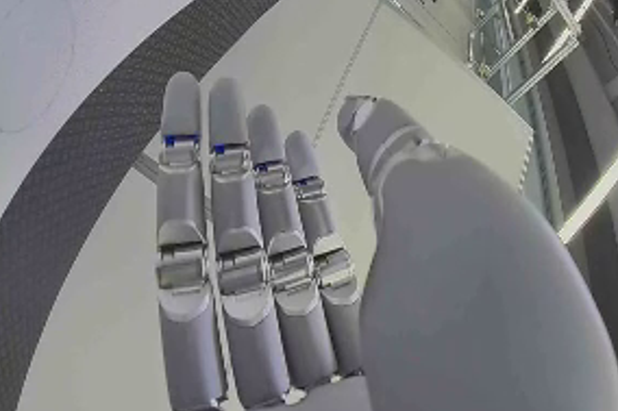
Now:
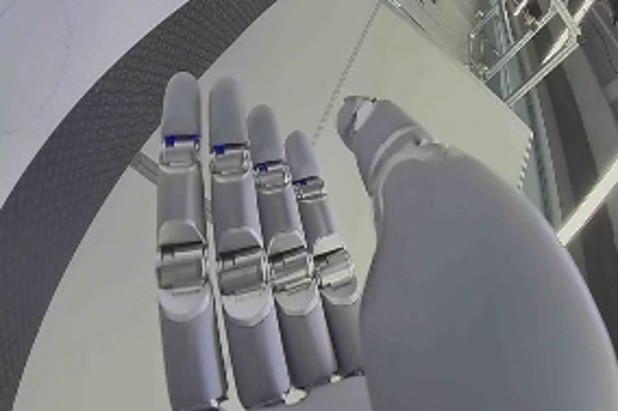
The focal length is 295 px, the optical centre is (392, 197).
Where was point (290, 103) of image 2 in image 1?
[290, 103]
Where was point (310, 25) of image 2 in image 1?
[311, 24]
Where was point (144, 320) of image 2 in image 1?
[145, 320]
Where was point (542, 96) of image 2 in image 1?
[543, 94]
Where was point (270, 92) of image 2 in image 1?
[271, 92]
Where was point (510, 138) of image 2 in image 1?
[511, 136]
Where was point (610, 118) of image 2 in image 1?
[611, 116]
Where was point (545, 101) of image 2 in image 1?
[545, 98]
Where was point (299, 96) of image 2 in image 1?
[300, 96]
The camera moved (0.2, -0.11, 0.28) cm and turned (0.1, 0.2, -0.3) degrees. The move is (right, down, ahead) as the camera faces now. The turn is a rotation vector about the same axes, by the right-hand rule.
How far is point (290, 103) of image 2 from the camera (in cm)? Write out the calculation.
Match in image 1: (290, 103)
Lens distortion: too large to triangulate
Estimated depth: about 93.7 cm
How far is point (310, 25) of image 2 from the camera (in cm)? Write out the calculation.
Match in image 1: (311, 24)
Lens distortion: too large to triangulate
Estimated depth: about 91.7 cm
